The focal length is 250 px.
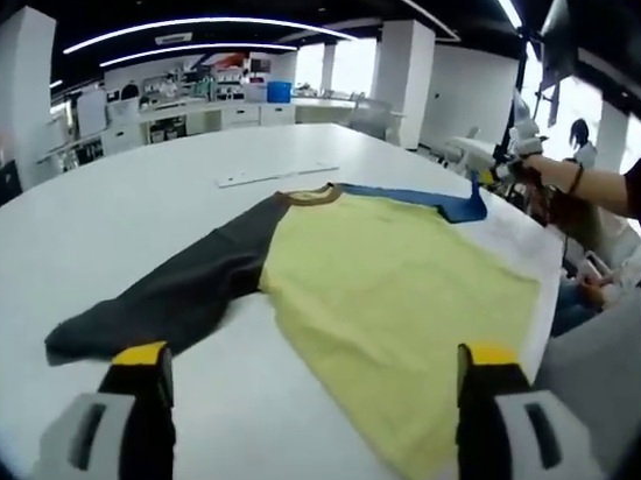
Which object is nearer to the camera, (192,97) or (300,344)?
(300,344)

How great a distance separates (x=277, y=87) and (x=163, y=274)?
8.416 ft

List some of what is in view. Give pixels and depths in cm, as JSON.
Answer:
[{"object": "white table", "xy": [139, 223], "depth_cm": 33.5}, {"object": "thin pale strip", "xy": [277, 176], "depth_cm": 51.4}]

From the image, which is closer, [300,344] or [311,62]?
[300,344]

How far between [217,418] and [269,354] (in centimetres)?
7.6

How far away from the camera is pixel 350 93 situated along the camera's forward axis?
467.9 cm

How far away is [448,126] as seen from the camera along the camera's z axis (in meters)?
3.874

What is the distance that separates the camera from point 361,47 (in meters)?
4.026

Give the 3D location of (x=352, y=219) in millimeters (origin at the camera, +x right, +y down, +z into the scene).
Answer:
(51, -32, 388)

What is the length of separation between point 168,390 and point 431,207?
0.480 metres

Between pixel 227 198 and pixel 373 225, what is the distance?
258mm

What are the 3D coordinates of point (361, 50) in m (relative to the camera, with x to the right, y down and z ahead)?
(0.918, -4.052, 4.063)

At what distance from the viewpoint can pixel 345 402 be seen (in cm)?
16.5

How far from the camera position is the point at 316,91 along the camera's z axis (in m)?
4.610

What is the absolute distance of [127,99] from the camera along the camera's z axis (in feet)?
4.439

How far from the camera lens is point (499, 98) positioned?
285.6 cm

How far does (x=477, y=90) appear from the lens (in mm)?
3120

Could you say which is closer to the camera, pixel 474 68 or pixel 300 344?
pixel 300 344
